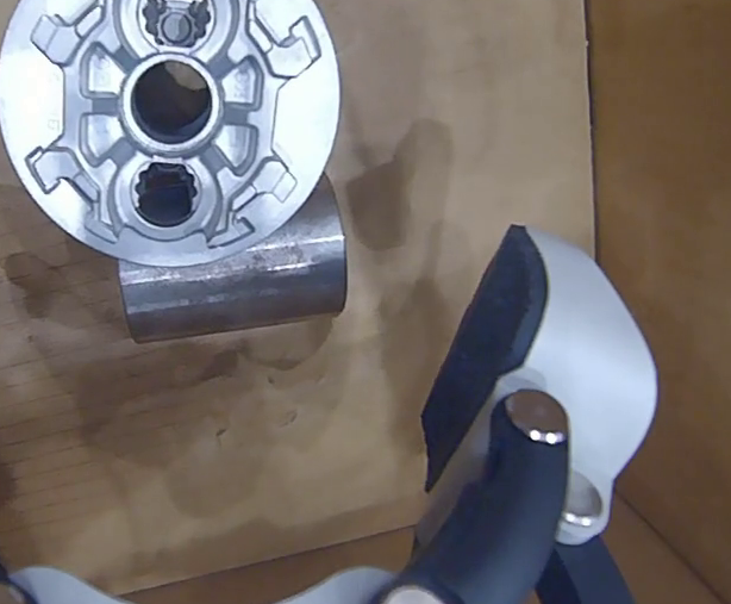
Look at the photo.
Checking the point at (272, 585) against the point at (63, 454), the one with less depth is the point at (63, 454).
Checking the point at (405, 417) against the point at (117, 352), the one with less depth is the point at (117, 352).
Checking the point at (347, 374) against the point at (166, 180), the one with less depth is the point at (166, 180).
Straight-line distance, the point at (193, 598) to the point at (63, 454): 7 cm.
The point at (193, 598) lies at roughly 20 cm from the camera.
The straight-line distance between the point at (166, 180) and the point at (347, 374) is 10 cm.
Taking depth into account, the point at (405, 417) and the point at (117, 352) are 9 cm apart.
